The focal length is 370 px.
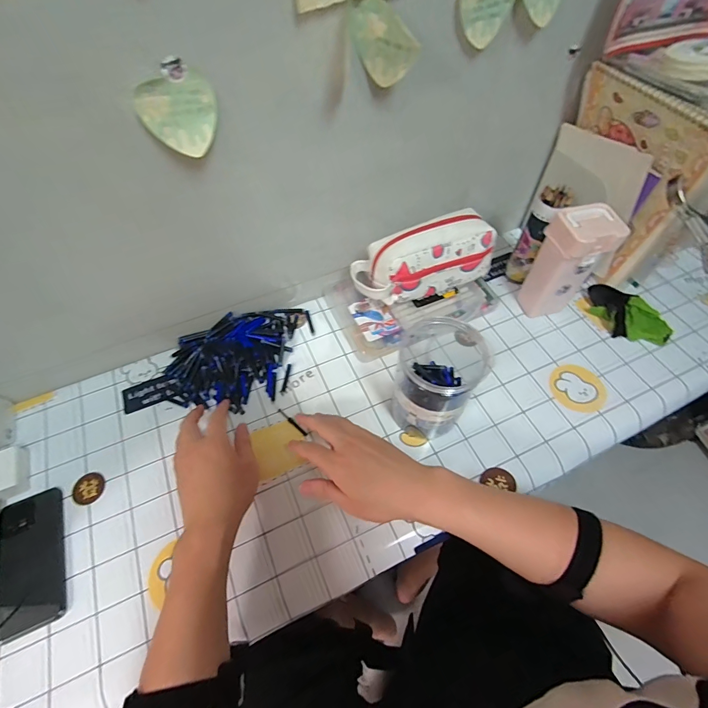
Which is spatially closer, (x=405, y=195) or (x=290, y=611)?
(x=290, y=611)

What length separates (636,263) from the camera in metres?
0.603

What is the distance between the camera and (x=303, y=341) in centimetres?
60.4

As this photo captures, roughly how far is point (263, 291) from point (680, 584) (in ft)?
2.097

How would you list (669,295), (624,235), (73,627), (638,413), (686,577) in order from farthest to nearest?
(669,295) → (638,413) → (624,235) → (73,627) → (686,577)

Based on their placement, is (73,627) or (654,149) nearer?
(73,627)

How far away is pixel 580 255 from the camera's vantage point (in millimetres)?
506

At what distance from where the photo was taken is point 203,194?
1.777ft

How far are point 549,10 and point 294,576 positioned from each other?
2.350 ft

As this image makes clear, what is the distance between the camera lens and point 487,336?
61.3 cm

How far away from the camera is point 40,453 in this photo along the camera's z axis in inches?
20.22

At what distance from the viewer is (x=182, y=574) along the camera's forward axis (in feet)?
1.103

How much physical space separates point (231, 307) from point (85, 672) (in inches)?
19.23

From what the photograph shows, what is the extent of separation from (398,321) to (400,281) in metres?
0.077

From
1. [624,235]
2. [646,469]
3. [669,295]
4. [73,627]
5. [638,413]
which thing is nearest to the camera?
[73,627]

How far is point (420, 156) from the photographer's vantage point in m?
0.569

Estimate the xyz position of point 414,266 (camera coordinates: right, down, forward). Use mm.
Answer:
(86, -124, 524)

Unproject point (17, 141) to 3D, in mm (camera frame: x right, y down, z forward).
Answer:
(-343, -217, 380)

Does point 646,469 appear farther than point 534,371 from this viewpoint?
Yes

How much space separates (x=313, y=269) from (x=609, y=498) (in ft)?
4.867

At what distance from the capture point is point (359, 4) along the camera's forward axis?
1.161 feet

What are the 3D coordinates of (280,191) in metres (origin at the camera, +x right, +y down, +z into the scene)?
(-0.117, -0.257, 0.590)

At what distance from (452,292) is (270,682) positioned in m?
0.627
